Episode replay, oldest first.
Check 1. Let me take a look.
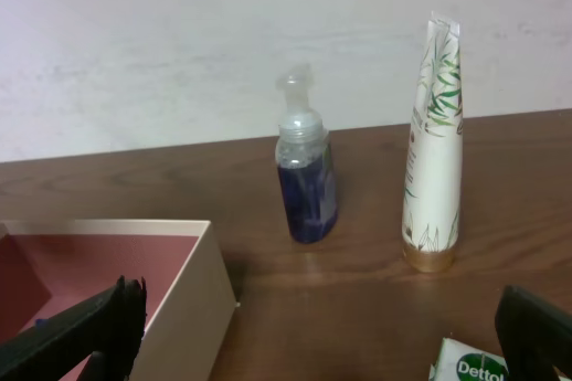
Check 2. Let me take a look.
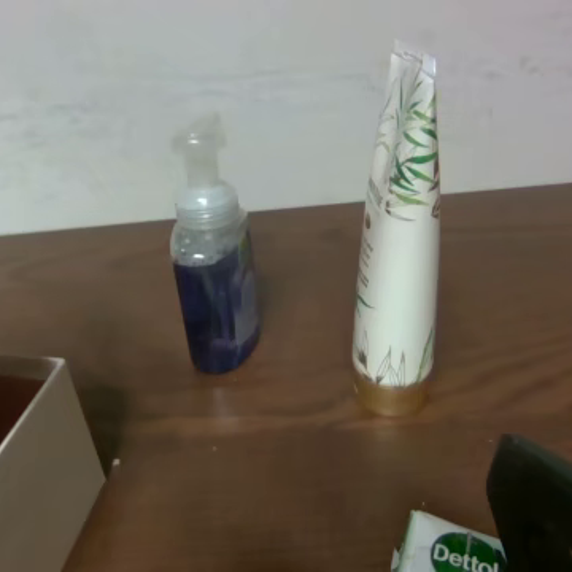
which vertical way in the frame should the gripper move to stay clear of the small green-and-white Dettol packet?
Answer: up
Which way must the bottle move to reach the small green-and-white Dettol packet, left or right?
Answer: right
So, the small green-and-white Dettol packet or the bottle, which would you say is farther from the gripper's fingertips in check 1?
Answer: bottle
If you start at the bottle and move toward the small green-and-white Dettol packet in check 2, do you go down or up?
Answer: down
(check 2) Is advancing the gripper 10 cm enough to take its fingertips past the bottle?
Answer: Nope
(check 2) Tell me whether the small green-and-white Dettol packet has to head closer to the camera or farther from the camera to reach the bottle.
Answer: farther
